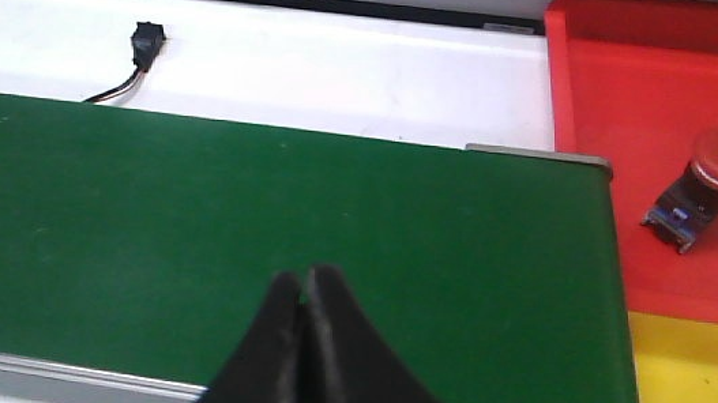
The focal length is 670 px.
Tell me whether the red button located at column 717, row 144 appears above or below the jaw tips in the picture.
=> In the picture, the red button located at column 717, row 144 is above the jaw tips.
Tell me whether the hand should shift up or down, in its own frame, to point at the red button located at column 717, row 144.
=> It's down.
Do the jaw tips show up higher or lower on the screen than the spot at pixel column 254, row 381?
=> In the image, the jaw tips appear higher than the spot at pixel column 254, row 381.
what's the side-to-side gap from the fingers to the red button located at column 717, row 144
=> That's 218 mm to the right.
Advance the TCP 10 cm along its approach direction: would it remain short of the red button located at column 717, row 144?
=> yes
